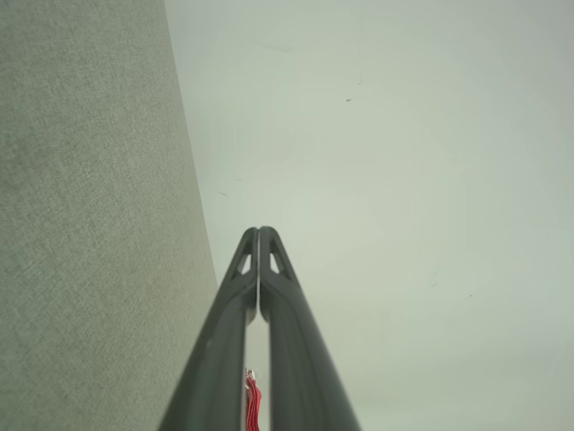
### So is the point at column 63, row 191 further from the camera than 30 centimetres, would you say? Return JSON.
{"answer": false}

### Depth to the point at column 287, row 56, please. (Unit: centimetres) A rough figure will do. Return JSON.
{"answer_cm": 49}

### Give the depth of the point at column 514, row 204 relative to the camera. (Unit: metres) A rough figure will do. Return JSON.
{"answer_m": 0.61}

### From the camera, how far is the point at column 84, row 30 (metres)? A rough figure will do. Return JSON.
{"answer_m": 0.18}

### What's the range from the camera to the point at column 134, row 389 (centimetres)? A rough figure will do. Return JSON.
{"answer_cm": 23}

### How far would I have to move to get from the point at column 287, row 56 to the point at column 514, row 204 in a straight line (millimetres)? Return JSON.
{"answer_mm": 527}

